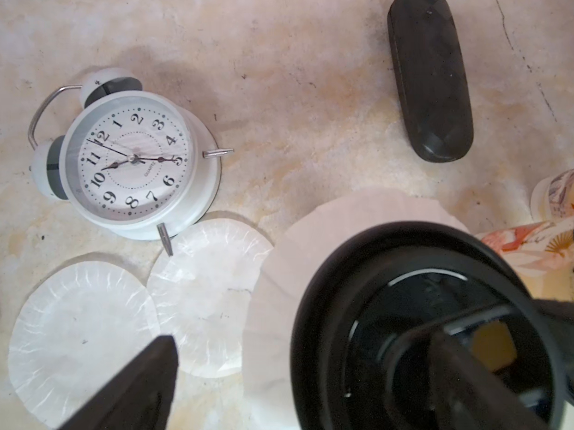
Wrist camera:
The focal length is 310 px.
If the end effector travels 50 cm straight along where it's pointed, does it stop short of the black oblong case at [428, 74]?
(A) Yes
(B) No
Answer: (B)
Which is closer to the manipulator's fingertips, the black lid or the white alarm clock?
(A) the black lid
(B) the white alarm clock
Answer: (A)
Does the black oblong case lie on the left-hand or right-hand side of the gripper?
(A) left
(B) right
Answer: (B)
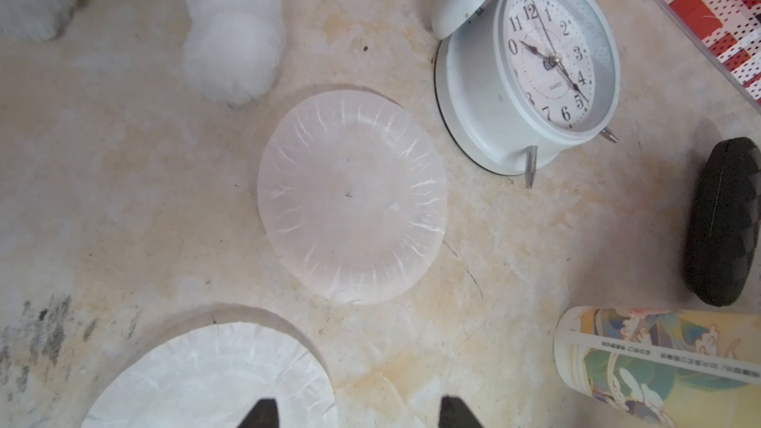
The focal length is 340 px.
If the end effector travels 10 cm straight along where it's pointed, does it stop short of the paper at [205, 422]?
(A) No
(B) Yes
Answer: (A)
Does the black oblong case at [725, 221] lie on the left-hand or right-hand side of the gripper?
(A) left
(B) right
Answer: (B)
